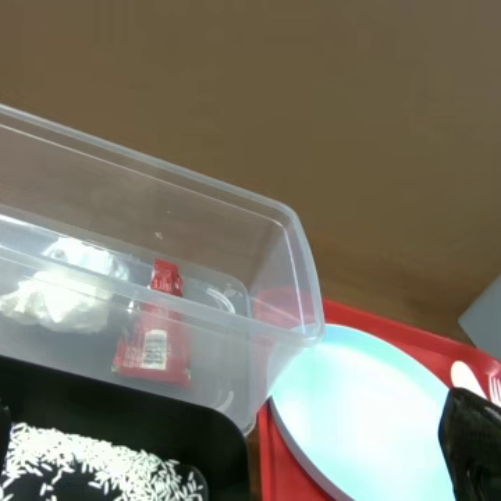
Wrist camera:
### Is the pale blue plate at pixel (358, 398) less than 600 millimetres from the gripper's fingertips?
Yes.

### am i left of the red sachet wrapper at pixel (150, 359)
No.

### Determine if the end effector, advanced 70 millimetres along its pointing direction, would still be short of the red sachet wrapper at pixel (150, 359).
Yes.

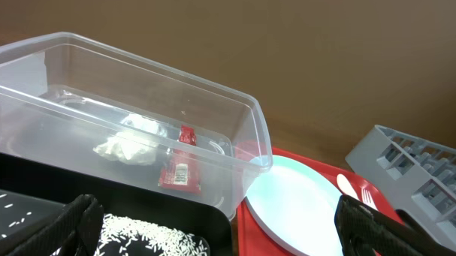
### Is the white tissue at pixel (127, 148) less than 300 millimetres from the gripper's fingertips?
Yes.

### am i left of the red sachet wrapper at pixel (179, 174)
No.

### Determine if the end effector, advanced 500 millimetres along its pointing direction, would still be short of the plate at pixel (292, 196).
No.

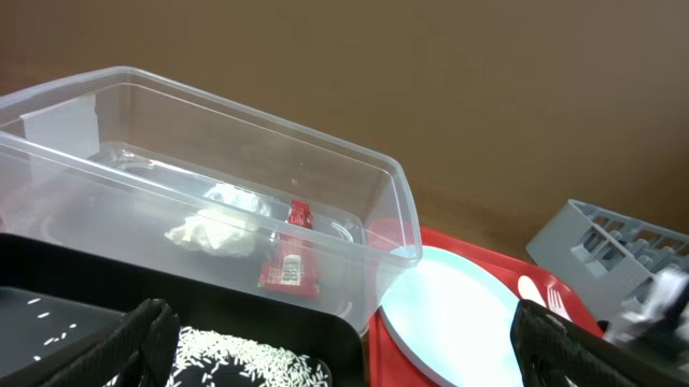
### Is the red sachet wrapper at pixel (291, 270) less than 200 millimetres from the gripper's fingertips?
Yes.

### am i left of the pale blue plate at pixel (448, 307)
Yes.

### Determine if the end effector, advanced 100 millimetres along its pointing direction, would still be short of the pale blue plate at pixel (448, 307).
Yes.

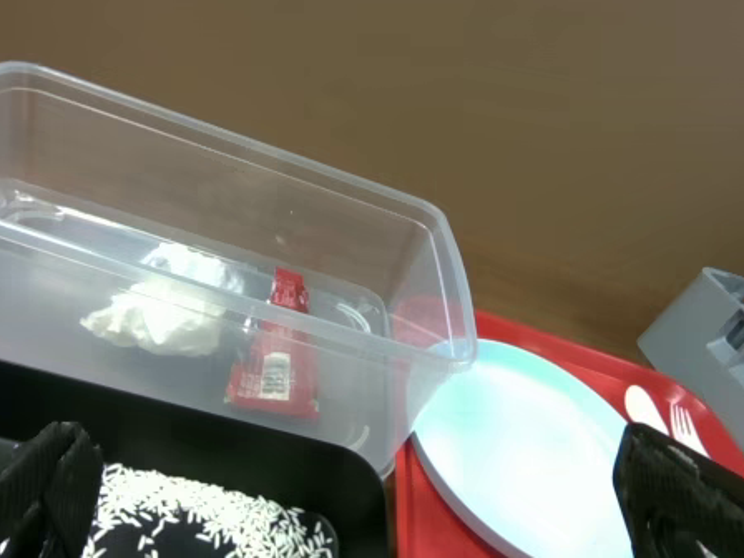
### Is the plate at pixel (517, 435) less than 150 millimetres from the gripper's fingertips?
No.

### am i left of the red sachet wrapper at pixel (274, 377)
No.

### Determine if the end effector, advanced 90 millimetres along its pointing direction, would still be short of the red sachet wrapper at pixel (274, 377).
Yes.

